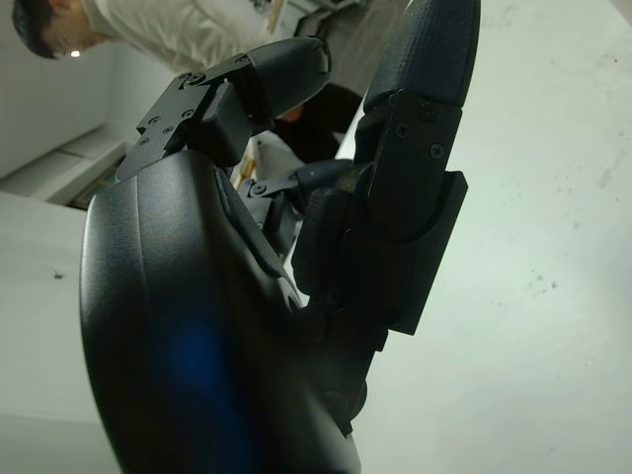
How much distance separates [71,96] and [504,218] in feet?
7.966

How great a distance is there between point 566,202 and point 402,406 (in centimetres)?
15.7

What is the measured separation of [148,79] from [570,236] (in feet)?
8.143

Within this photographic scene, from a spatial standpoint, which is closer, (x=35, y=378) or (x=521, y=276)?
(x=521, y=276)

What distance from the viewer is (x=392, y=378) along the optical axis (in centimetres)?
21.6

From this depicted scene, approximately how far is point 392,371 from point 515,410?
0.319ft

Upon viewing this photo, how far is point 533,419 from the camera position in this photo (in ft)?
0.395

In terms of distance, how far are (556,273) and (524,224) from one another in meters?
0.029

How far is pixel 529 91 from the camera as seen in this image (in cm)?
16.6

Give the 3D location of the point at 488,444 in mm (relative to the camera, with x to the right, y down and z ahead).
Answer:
(84, 101, 136)

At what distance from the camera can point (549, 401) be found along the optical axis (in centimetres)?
11.7

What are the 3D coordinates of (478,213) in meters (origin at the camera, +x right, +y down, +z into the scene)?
(0.104, -0.010, 0.179)

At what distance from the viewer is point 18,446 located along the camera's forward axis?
0.703 meters

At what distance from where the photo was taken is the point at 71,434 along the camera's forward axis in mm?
785

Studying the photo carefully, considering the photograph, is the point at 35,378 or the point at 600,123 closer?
the point at 600,123

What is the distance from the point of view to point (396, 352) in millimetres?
220

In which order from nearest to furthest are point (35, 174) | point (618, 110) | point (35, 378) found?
point (618, 110)
point (35, 378)
point (35, 174)

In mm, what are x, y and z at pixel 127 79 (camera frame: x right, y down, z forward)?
(-1272, -1056, 2054)

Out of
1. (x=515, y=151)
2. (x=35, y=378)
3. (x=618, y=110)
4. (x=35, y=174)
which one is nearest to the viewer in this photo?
(x=618, y=110)

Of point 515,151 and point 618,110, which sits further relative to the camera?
point 515,151

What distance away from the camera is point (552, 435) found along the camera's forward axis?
0.366 feet

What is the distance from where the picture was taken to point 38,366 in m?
0.889

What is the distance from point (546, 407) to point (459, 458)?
0.058 metres
